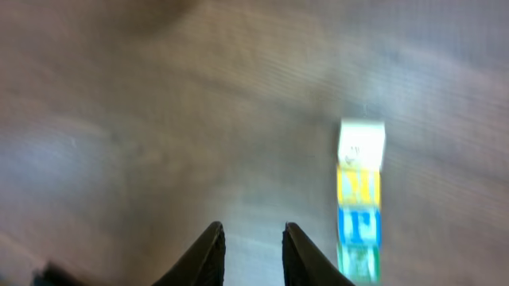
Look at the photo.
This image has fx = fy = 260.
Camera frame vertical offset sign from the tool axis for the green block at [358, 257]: Down
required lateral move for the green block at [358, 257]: Right
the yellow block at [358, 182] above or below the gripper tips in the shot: Above
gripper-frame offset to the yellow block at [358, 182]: Right: 8.1 centimetres, then down: 3.9 centimetres, then forward: 9.5 centimetres
